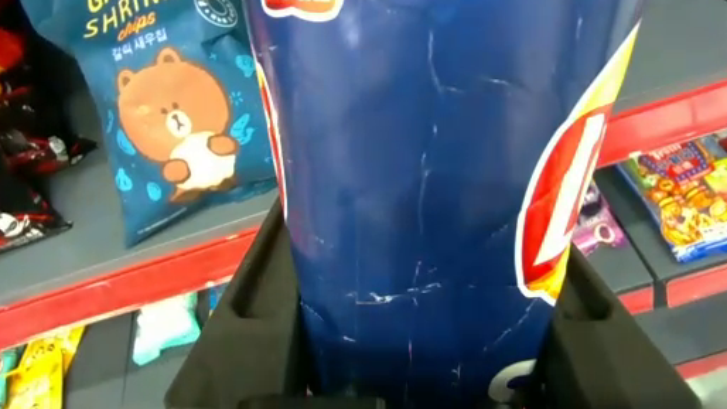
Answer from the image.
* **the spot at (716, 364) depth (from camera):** 90.4 centimeters
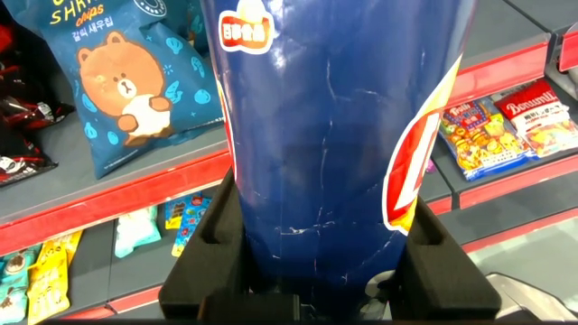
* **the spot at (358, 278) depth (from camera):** 6.6 centimeters
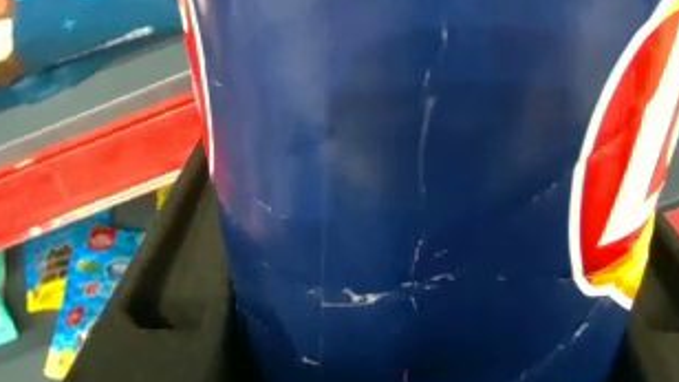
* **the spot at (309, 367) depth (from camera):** 6.6 centimeters
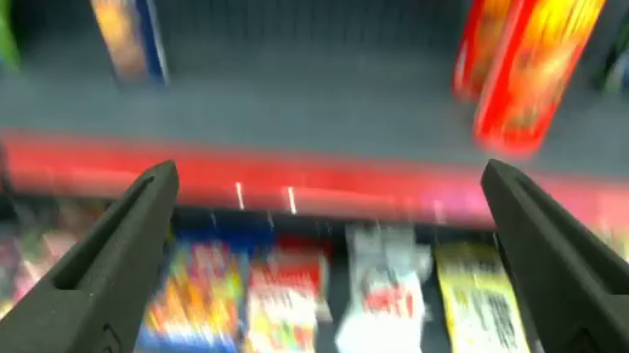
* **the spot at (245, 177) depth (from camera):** 35.3 centimeters
